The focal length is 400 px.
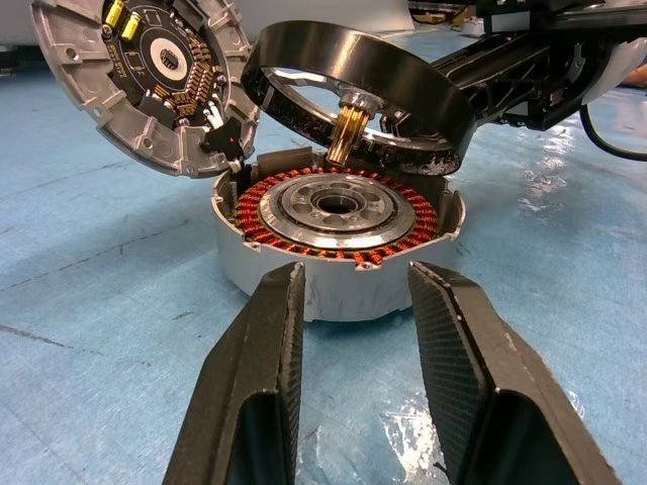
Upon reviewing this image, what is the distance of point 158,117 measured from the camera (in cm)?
14.3

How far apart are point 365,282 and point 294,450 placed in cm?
5.8

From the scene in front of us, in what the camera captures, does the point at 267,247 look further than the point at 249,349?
Yes

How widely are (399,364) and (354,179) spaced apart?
0.081 metres

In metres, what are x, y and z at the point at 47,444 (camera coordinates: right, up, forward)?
(-0.070, -0.050, 0.099)

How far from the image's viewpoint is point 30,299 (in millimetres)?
141

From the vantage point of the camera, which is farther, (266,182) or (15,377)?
(266,182)

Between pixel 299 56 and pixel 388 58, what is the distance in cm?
2.3

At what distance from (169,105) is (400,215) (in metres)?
0.097

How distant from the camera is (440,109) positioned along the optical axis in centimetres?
11.2

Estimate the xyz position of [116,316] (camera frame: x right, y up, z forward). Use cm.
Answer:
(-7.2, -2.5, 13.6)

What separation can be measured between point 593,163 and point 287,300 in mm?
311

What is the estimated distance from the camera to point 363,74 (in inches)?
4.06

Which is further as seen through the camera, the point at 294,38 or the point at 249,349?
the point at 294,38

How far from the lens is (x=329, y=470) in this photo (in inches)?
4.02

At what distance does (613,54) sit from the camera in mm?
158

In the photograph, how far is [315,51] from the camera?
0.102m

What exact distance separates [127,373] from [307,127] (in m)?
0.121

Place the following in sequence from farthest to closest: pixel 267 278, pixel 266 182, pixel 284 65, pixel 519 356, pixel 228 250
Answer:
pixel 266 182 > pixel 228 250 > pixel 284 65 > pixel 267 278 > pixel 519 356

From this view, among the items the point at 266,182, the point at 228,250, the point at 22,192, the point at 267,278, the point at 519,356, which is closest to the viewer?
the point at 519,356

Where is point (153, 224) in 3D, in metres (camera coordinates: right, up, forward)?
(-0.081, 0.010, 0.187)

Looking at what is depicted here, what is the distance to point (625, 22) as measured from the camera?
0.138 metres

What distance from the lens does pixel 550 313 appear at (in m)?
0.154
